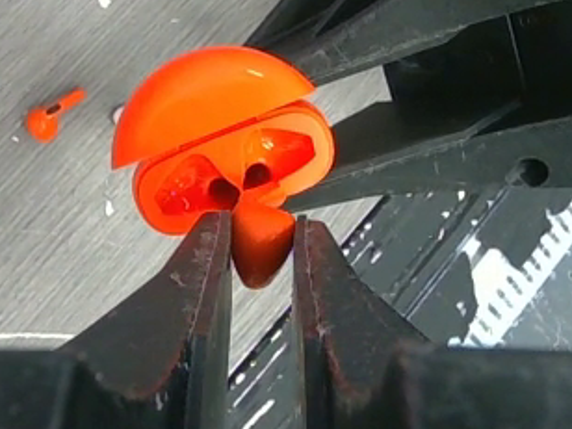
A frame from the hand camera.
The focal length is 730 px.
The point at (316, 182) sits 18.0 cm from the camera.
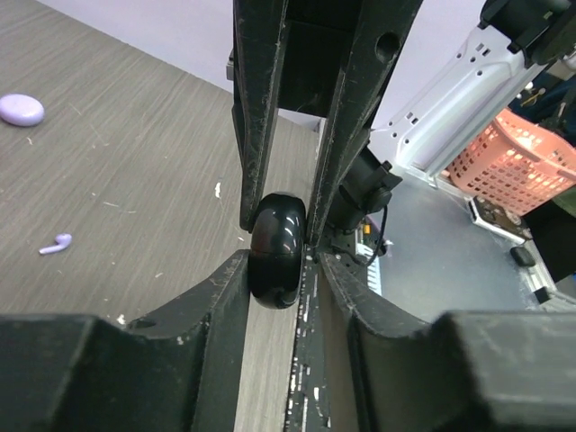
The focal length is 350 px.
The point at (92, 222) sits 41.1 cm from the camera.
